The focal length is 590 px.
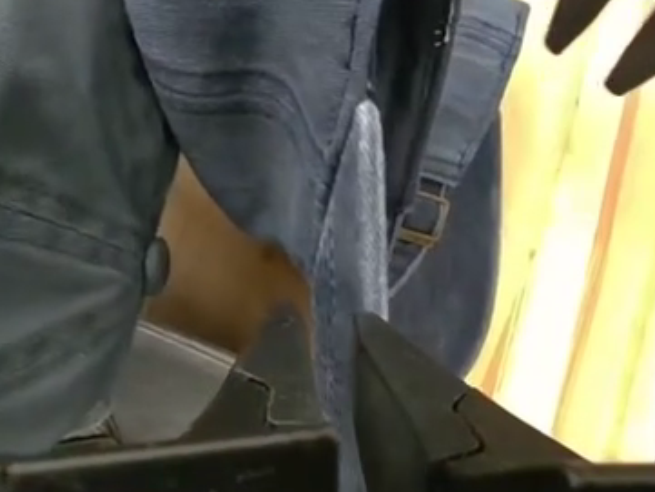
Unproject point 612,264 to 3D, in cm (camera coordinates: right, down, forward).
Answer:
(15.7, 1.0, 32.7)

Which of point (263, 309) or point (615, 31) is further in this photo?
point (615, 31)

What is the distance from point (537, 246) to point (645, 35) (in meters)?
0.112

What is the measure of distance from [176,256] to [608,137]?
0.251 m

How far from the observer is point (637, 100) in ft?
1.125

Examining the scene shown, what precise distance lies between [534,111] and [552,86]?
21mm

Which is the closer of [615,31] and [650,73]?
[650,73]

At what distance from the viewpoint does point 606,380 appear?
1.064 feet

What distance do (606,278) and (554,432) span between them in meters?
0.089

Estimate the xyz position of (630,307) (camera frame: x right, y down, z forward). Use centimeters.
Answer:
(17.1, 3.5, 33.6)

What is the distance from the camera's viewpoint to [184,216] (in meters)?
0.205

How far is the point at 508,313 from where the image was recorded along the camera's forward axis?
28.6 centimetres

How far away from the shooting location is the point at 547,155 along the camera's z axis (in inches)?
11.85

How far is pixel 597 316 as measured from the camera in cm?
32.0

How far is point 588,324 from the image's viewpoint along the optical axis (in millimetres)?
316

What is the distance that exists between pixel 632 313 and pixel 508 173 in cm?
12.3

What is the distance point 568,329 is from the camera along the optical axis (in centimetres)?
30.8

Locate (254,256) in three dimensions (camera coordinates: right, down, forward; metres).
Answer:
(-0.027, 0.004, 0.218)

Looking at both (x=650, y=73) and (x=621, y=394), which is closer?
(x=650, y=73)

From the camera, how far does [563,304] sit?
1.006ft

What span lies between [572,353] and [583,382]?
0.062 ft
